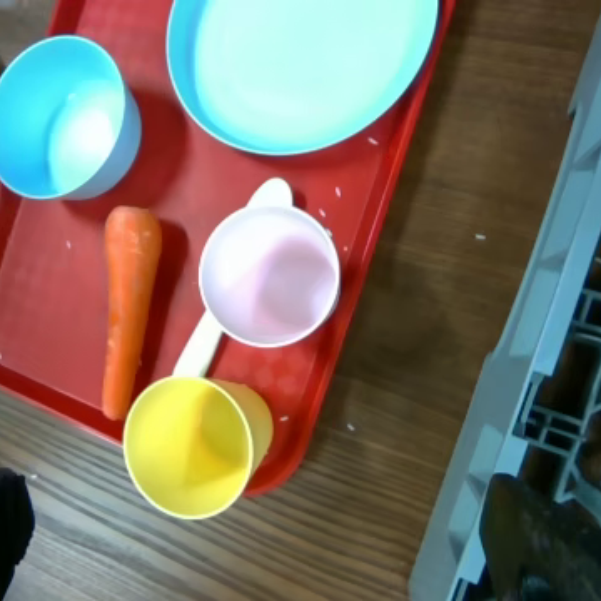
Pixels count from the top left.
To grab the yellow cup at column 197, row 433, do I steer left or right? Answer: Left.
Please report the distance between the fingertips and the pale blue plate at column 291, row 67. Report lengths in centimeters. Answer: 34.4 centimeters.
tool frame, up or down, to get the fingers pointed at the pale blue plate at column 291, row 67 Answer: Up.
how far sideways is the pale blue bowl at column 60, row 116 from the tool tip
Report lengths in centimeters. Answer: Left 15.4 centimeters.
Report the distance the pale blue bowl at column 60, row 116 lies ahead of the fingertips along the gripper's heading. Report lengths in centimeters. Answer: 38.0 centimeters.
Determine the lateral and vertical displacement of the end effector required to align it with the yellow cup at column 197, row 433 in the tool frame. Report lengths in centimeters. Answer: Left 3.6 centimeters, down 15.6 centimeters.
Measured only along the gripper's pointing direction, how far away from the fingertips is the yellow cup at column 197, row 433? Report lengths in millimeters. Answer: 214 millimeters.
